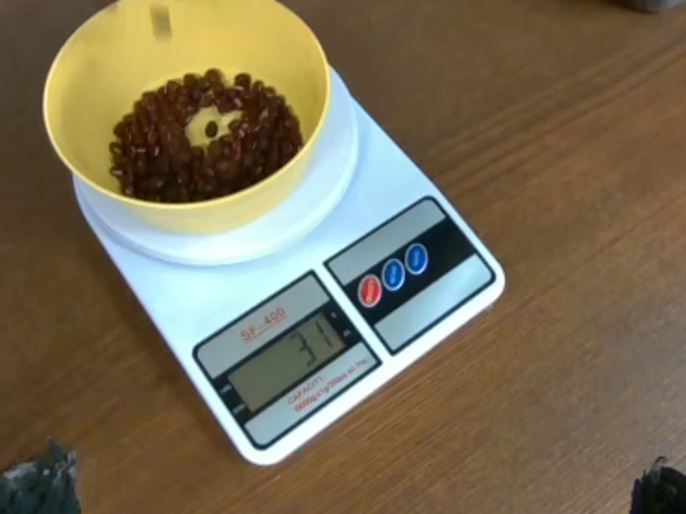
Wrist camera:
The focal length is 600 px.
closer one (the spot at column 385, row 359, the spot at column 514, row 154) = The spot at column 385, row 359.
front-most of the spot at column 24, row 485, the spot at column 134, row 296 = The spot at column 24, row 485.
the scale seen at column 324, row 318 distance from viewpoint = 28.3 cm.
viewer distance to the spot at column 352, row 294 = 28.8 cm.
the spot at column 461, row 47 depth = 38.7 cm.
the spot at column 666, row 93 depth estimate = 37.5 cm.
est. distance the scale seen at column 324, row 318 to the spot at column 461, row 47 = 21.2 cm.
